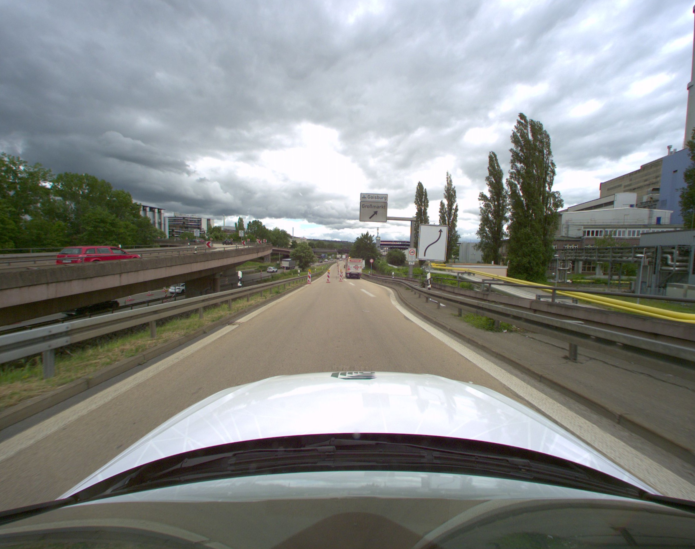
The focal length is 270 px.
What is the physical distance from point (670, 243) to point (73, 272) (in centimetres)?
6385

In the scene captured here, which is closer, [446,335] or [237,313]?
[446,335]

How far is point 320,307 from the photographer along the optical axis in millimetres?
11074

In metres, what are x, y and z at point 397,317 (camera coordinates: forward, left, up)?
(8.75, -1.63, -1.38)

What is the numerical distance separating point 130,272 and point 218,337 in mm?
11604

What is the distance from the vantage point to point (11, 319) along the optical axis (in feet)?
41.4

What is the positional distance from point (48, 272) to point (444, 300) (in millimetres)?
14866

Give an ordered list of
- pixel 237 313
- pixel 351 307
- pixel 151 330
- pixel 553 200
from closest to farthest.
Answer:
pixel 151 330
pixel 237 313
pixel 351 307
pixel 553 200

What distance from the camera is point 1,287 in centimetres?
924

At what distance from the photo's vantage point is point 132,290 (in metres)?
19.0

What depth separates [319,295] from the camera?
1628 centimetres

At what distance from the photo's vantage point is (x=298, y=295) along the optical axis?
15.9 m

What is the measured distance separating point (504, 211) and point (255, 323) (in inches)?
2455

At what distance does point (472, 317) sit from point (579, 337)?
4.14 metres

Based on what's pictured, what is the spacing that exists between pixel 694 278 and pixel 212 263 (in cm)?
5604

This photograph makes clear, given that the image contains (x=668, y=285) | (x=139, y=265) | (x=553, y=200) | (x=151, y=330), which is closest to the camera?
(x=151, y=330)

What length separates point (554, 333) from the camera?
13.5ft

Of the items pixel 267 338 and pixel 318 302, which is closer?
pixel 267 338

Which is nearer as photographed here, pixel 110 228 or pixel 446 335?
pixel 446 335

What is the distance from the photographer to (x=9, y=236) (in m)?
44.2

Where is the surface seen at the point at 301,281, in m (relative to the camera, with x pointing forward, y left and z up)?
(29.03, 4.92, -0.68)

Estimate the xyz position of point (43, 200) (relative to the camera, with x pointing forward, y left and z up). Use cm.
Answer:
(5132, 5775, 1398)

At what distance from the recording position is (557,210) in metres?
55.8
